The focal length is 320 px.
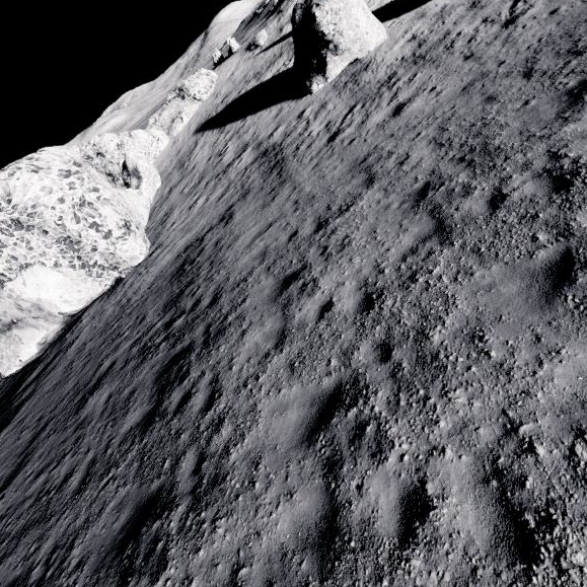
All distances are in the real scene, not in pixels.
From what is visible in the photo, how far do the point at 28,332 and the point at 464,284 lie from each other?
72.2 feet

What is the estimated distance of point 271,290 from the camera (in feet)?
29.7

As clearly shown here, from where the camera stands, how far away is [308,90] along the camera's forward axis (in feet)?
69.3

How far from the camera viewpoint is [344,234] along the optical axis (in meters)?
8.85

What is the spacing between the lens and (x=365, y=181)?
1027cm

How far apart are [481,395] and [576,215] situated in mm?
3561

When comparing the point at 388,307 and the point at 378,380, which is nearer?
the point at 378,380

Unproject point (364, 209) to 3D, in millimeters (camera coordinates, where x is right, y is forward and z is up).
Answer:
(2026, 9178, 2384)

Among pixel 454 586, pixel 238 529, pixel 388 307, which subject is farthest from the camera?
pixel 388 307

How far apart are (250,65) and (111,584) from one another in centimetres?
4046

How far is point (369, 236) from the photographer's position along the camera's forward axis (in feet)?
26.6

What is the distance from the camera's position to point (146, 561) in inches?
214

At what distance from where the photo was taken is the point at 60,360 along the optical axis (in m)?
17.0

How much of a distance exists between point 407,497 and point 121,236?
62.0 ft

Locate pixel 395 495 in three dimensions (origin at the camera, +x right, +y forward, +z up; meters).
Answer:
(1.28, 3.99, -2.52)

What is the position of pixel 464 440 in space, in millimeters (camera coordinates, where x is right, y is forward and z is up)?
(2131, 3954, -1827)

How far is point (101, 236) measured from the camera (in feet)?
57.6

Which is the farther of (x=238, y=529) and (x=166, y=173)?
(x=166, y=173)

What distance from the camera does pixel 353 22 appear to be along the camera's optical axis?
18.8 m

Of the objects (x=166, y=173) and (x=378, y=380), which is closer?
(x=378, y=380)

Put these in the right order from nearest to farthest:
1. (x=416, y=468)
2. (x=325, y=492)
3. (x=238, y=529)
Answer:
(x=416, y=468) → (x=325, y=492) → (x=238, y=529)

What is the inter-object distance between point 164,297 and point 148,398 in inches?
217

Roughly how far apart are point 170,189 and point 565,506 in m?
29.5
